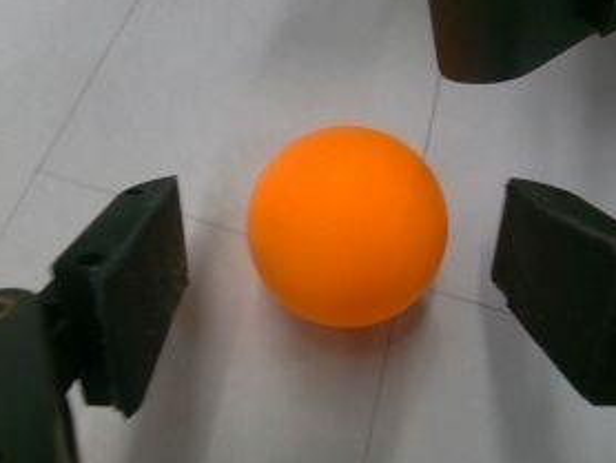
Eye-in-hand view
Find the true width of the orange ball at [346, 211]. Roughly 3.7 cm.
